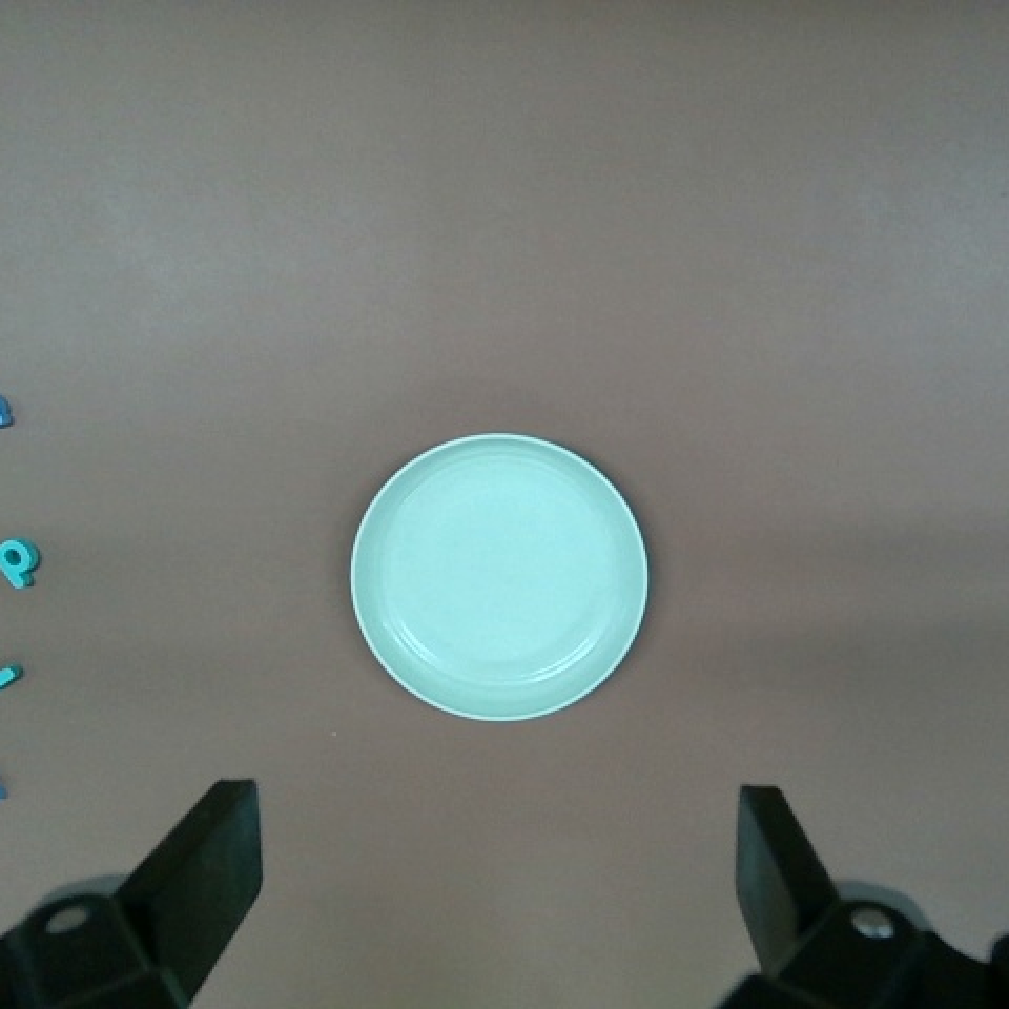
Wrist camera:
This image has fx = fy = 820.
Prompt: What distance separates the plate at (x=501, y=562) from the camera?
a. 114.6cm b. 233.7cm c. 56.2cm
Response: c

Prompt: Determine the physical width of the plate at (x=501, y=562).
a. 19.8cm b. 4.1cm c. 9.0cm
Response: a

